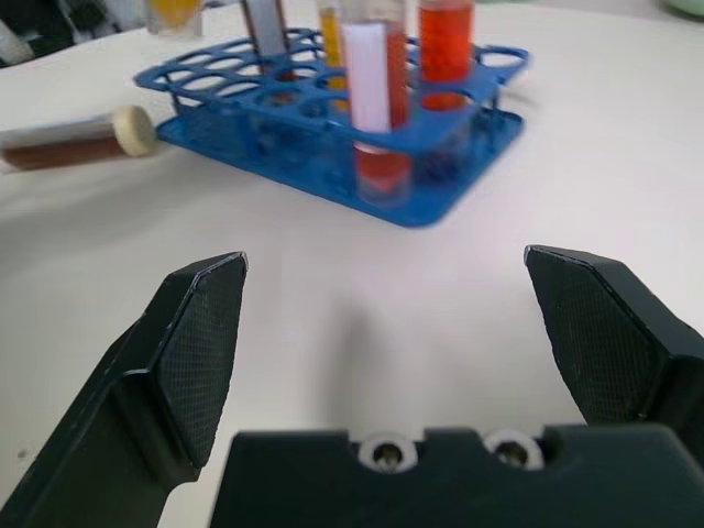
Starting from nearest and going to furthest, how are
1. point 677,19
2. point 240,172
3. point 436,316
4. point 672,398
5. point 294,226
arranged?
point 672,398
point 436,316
point 294,226
point 240,172
point 677,19

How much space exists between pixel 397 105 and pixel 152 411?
0.168 meters

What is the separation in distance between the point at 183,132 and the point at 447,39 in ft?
0.629

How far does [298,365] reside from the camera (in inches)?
6.19

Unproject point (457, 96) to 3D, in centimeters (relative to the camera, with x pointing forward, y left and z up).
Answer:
(22.0, -5.6, 8.5)

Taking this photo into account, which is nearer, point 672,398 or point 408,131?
point 672,398

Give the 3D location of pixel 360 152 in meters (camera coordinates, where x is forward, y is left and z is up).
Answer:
(0.208, -0.006, 0.053)

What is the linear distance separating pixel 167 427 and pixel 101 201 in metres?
0.241

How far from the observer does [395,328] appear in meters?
0.164

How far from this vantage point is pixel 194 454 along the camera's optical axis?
7.0cm

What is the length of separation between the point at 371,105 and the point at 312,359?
10.9 centimetres

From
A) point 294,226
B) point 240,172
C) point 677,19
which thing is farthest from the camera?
point 677,19

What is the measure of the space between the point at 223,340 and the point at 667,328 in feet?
0.248

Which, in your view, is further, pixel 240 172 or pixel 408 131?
pixel 240 172

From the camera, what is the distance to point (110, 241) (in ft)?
0.757

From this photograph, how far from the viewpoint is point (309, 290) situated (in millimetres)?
185

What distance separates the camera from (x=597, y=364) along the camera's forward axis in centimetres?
7.6

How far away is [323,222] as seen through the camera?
22.0 centimetres

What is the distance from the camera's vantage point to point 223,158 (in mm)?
278

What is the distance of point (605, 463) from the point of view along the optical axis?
45 millimetres

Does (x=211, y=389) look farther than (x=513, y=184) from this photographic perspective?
No

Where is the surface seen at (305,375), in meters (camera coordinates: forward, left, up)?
(0.154, 0.015, -0.040)
